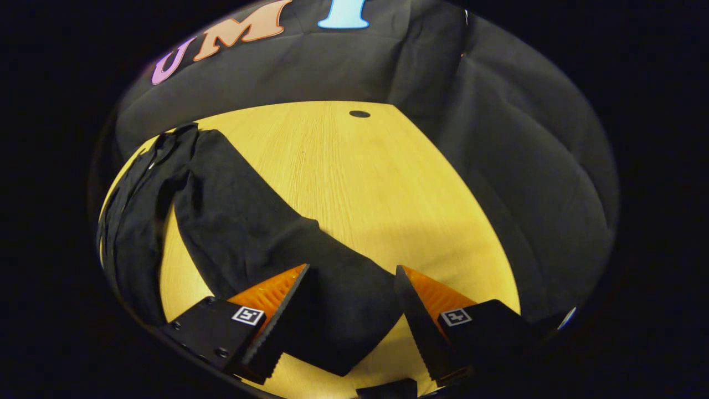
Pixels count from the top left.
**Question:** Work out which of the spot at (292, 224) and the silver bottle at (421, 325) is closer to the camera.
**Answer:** no silver bottle visible

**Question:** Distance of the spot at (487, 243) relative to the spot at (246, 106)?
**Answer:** 77.9 cm

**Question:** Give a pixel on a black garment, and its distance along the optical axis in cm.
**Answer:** (239, 222), 17.9 cm

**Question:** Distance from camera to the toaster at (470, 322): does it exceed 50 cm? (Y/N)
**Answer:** not visible

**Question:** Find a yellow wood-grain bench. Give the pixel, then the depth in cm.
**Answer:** (354, 183), 23.7 cm

